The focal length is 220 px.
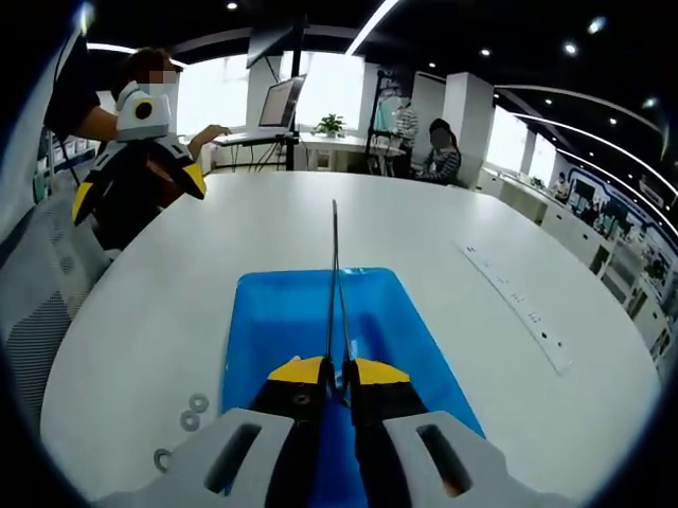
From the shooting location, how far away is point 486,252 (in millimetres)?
351

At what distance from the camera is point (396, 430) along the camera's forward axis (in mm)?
50

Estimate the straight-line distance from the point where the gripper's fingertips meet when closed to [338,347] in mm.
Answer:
50

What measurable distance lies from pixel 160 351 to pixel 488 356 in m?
0.305

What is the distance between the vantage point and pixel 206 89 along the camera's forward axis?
112.87 inches

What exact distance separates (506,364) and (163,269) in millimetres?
409

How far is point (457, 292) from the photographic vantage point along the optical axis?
248 millimetres

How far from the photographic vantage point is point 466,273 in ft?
0.937

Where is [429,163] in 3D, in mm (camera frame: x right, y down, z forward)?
(849, -907, 1881)

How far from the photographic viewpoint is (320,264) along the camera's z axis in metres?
0.270

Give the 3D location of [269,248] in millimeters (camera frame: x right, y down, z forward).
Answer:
(-96, -14, 290)

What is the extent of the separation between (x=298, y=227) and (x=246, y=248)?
0.095 metres

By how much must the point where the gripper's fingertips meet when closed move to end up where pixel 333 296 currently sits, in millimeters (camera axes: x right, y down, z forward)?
(-10, -31, 52)

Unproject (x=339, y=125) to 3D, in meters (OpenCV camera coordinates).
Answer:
(-0.016, -1.866, 2.743)

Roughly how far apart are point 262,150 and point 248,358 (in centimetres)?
448.9

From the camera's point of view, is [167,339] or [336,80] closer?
[167,339]

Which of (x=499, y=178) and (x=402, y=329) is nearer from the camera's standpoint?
(x=402, y=329)

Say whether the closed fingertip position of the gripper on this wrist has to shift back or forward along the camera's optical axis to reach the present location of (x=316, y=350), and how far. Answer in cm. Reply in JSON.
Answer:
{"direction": "forward", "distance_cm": 4.3}

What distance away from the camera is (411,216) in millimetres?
445

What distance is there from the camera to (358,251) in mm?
305

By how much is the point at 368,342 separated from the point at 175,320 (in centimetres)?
18.4

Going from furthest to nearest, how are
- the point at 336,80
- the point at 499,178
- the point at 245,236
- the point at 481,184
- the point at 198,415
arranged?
the point at 336,80 → the point at 481,184 → the point at 499,178 → the point at 245,236 → the point at 198,415

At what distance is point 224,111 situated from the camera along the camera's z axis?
3262 mm

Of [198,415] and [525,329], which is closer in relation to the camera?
[198,415]

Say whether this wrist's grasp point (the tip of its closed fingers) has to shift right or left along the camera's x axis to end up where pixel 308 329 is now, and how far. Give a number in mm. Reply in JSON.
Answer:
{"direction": "left", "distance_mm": 31}

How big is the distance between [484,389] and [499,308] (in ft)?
0.419

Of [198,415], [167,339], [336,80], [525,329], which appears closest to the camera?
[198,415]
